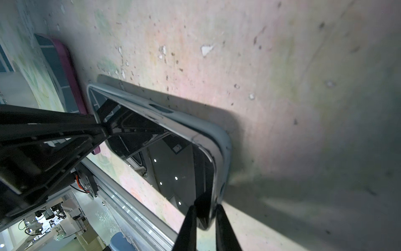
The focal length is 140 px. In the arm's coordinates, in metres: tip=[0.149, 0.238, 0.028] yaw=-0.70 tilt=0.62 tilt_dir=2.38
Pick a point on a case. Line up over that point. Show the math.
Case: pixel (224, 152)
Where the gripper would land: (202, 212)
Offset right in the picture ≈ 0.009 m
Offset up in the picture ≈ 0.042 m
Picture right, in the arm's axes = (cos(yaw), sin(yaw)) = (cos(-0.70), sin(-0.70)) = (0.765, -0.644)
Picture up, in the arm's axes = (-sin(yaw), cos(yaw)) = (0.644, 0.765)
Move = offset right × picture right + offset up × picture up = 0.009 × (0.765, -0.644) + 0.042 × (0.644, 0.765) = (0.034, 0.026) m
New position = tip + move = (0.149, 0.238) + (0.034, 0.026) = (0.183, 0.264) m
Distance to move = √(0.034² + 0.026²) = 0.043 m
Lined up before the move (within 0.02 m)? 0.043 ≥ 0.02, so no
